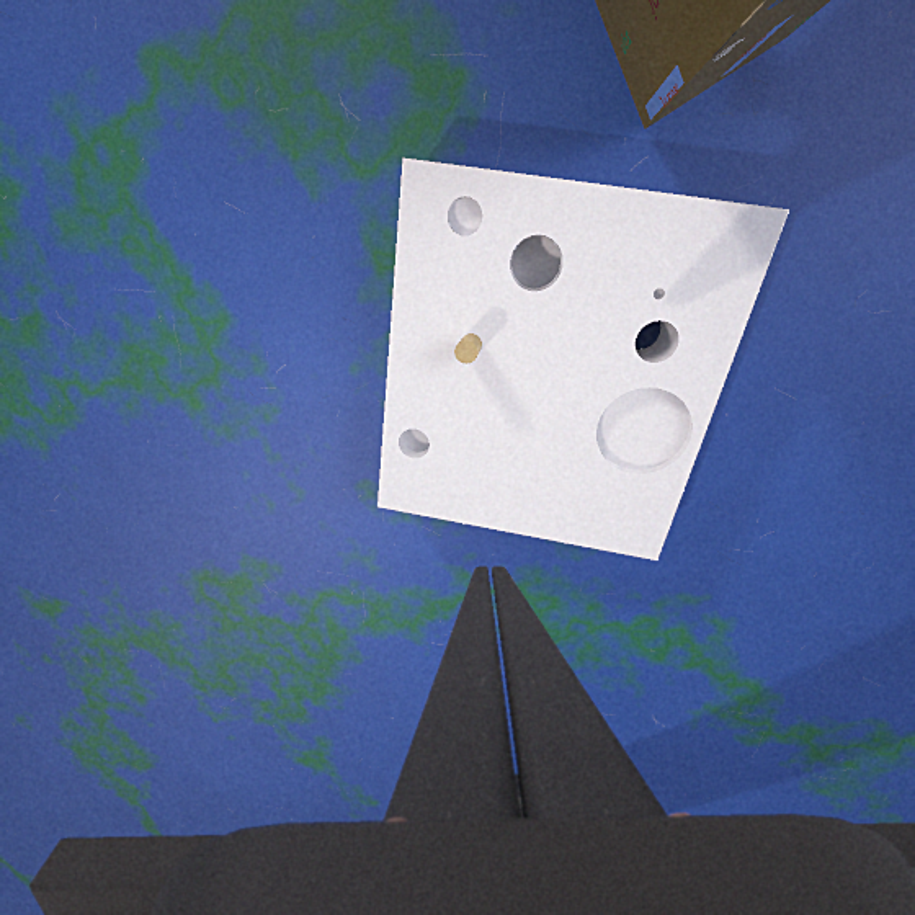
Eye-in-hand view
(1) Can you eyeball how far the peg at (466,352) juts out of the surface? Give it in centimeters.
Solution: 1.8 cm
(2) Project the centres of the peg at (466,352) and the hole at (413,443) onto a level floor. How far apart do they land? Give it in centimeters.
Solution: 5.5 cm
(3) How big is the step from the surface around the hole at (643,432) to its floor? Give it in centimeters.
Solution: 0.5 cm
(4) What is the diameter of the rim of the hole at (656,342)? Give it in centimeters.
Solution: 1.7 cm
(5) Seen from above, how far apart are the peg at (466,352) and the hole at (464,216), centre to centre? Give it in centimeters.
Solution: 4.9 cm
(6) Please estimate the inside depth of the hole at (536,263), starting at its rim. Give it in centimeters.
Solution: 2.0 cm
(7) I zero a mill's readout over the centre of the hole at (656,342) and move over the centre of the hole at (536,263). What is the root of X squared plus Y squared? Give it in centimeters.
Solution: 5.9 cm
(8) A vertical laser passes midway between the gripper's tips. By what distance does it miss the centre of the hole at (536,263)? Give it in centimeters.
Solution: 7.6 cm
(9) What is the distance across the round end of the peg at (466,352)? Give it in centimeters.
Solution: 0.9 cm
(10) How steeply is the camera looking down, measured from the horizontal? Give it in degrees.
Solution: 65 deg
